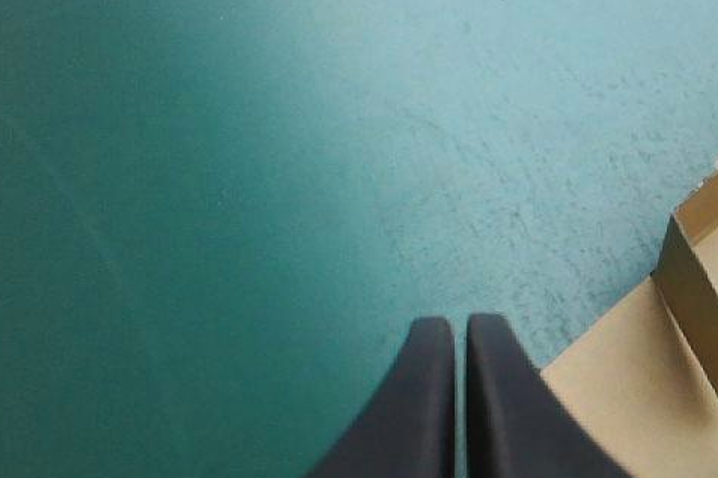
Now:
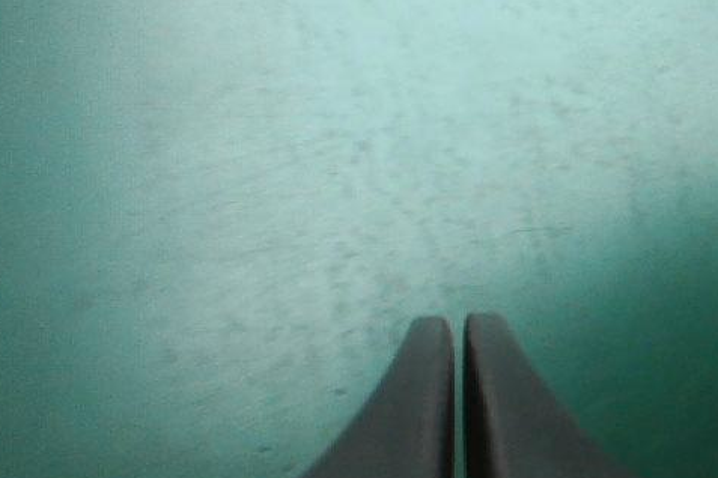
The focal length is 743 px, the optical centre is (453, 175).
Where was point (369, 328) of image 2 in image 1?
[541, 332]
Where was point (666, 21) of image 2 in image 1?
[715, 68]
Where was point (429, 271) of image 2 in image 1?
[573, 288]
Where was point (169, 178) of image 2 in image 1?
[403, 263]
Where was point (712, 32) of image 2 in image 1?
out of view
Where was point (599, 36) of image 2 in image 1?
[664, 95]
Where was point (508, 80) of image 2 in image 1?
[602, 146]
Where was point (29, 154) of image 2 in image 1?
[327, 266]
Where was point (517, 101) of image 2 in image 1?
[611, 159]
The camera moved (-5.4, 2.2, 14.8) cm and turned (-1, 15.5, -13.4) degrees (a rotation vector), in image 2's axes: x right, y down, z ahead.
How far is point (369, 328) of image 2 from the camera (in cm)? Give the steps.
In image 1: (541, 332)
Lens distortion: small
Corrected for the turn = (541, 332) rotated by (1, -15.5, 13.4) degrees = (303, 313)
Parallax in x = 303 - 369 = -66 px
Pixels from centre = 303 - 453 = -150 px
Depth = (focal length * move right - pixels from centre * move ahead) / parallax = (743 * (-5.4) - (-150) * 14.8) / (-66) = (-4012.2 - (-2220)) / (-66) = -1792.2 / (-66) = 27.2 cm
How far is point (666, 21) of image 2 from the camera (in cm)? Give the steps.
In image 1: (715, 68)
Lens distortion: small
Corrected for the turn = (715, 68) rotated by (1, -15.5, 13.4) degrees = (524, 99)
Parallax in x = 524 - 666 = -142 px
Pixels from centre = 524 - 453 = 71 px
Depth = (focal length * move right - pixels from centre * move ahead) / parallax = (743 * (-5.4) - 71 * 14.8) / (-142) = (-4012.2 - 1050.8) / (-142) = -5063 / (-142) = 35.7 cm
